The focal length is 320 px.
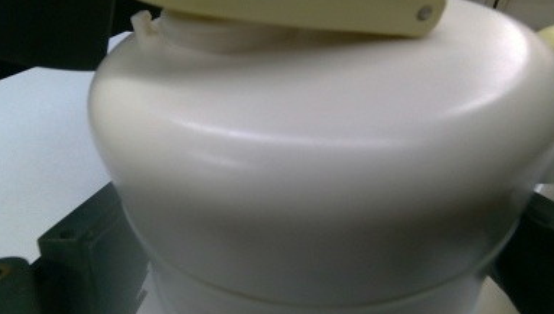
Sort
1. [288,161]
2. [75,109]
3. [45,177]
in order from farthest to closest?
[75,109], [45,177], [288,161]

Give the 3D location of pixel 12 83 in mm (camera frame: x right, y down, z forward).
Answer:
(-277, -77, 328)

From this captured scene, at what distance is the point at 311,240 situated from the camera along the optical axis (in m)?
0.045

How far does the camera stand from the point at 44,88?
0.311 metres

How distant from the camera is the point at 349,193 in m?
0.043

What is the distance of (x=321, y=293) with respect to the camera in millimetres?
52

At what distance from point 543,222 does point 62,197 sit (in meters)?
0.224

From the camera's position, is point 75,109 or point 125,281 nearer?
point 125,281

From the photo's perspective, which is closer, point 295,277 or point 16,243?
point 295,277

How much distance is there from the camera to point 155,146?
0.048 m

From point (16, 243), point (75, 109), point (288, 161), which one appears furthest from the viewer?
point (75, 109)

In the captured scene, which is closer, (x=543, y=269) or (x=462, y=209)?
(x=462, y=209)

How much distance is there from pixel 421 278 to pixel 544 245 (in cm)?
3.4

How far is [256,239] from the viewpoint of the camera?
47mm

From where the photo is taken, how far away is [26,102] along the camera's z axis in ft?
0.956

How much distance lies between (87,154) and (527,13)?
1.414 meters

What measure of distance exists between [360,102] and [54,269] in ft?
0.214

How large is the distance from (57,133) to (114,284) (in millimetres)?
227

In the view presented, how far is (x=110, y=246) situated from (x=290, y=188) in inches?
1.84

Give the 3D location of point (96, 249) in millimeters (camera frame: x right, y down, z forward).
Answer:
(-36, 18, 62)

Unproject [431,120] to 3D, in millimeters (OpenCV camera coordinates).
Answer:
(23, -5, 46)

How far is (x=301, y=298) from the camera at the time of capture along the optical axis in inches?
2.08

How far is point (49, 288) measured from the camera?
60 mm
